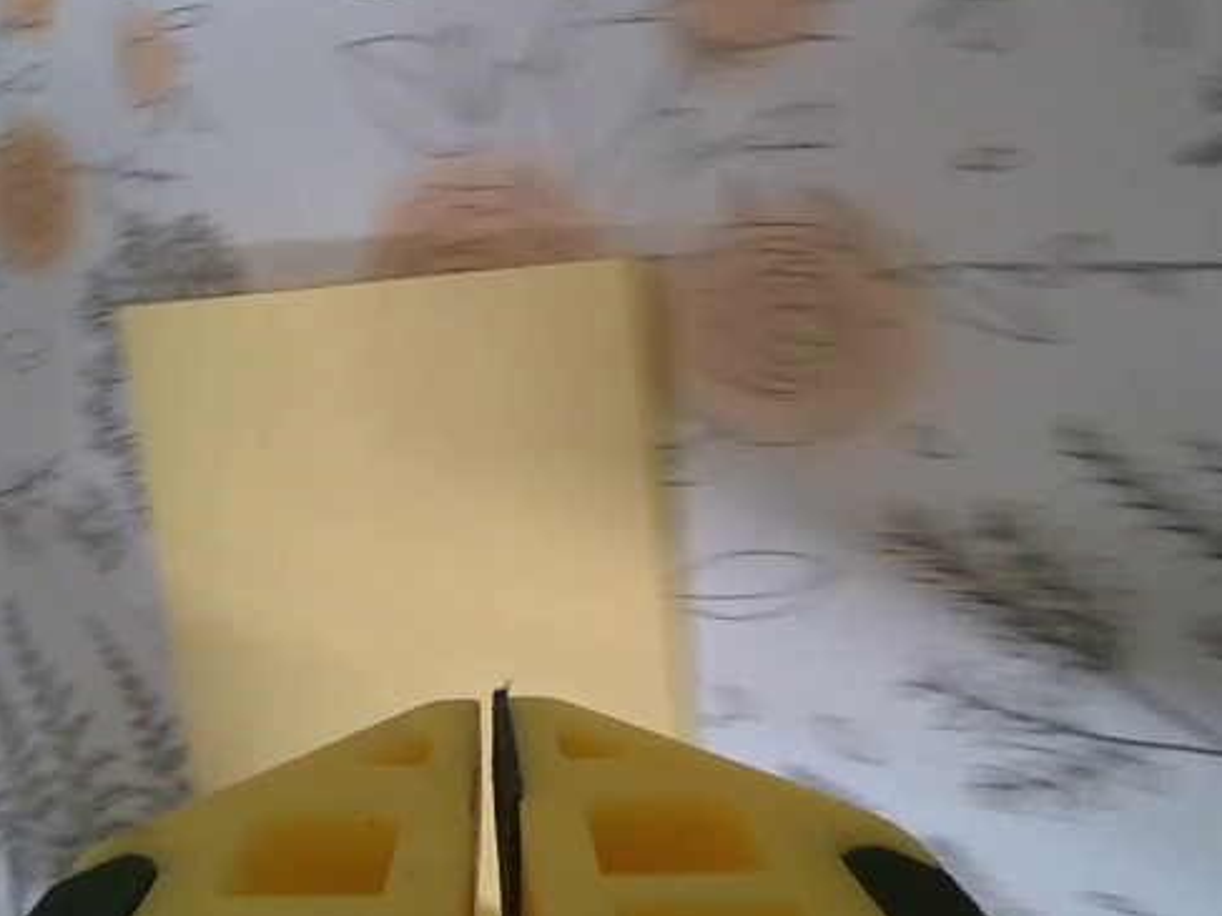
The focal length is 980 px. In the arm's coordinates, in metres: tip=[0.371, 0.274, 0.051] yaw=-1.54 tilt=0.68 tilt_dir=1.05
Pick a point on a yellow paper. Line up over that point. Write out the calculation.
Yellow paper: pixel (400, 470)
Going straight down, the gripper lands at: (661, 619)
Gap right in the picture ~ -0.041 m
Gap up in the picture ~ 0.015 m
Picture right, in the arm's axes = (cos(yaw), sin(yaw)) = (cos(-1.54), sin(-1.54)) = (0.031, -1.000)
Picture up, in the arm's axes = (-sin(yaw), cos(yaw)) = (1.000, 0.031)
Move = gap right * picture right + gap up * picture up = -0.041 * (0.031, -1.000) + 0.015 * (1.000, 0.031) = (0.014, 0.041) m
Goal = tip + move = (0.371, 0.274) + (0.014, 0.041) = (0.385, 0.315) m
Distance to move = sqrt(0.014**2 + 0.041**2) = 0.043 m
Already lined up (within 0.02 m)? 0.043 >= 0.02, so no
